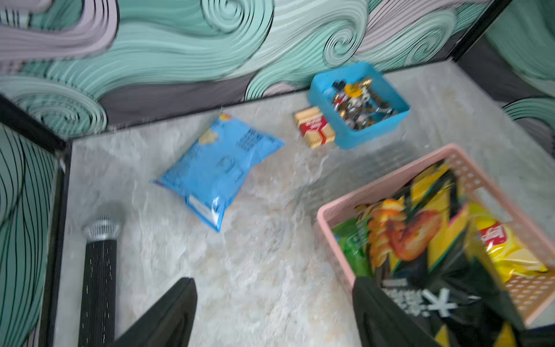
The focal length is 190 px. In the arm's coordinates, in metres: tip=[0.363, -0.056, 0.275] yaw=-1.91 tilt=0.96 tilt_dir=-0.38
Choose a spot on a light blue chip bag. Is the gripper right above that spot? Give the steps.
Light blue chip bag: at (207, 176)
Where the gripper would land: (264, 287)
Offset right in the image ≈ -0.105 m
Offset up in the image ≈ 0.158 m
Image right, in the arm's axes = (cos(yaw), sin(yaw)) = (cos(-1.91), sin(-1.91)) = (-0.333, -0.943)
Image up, in the arm's axes = (-sin(yaw), cos(yaw)) = (0.943, -0.333)
Move = offset right × image right + offset up × image up = -0.105 × (-0.333, -0.943) + 0.158 × (0.943, -0.333) = (0.184, 0.046) m
Target = tip + move = (0.363, -0.056) + (0.184, 0.046) = (0.547, -0.010) m
Distance to move = √(0.184² + 0.046²) = 0.190 m
Lined up (within 0.02 m)? 0.190 ≥ 0.02, so no
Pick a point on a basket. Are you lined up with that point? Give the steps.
Basket: at (349, 138)
Where the gripper would land: (264, 287)
Offset right in the image ≈ 0.185 m
Offset up in the image ≈ 0.278 m
Image right, in the arm's axes = (cos(yaw), sin(yaw)) = (cos(-1.91), sin(-1.91)) = (-0.333, -0.943)
Image up, in the arm's axes = (-sin(yaw), cos(yaw)) = (0.943, -0.333)
Move = offset right × image right + offset up × image up = 0.185 × (-0.333, -0.943) + 0.278 × (0.943, -0.333) = (0.201, -0.267) m
Target = tip + move = (0.363, -0.056) + (0.201, -0.267) = (0.564, -0.323) m
Distance to move = √(0.201² + (-0.267)²) = 0.334 m
Lined up (within 0.02 m)? 0.334 ≥ 0.02, so no
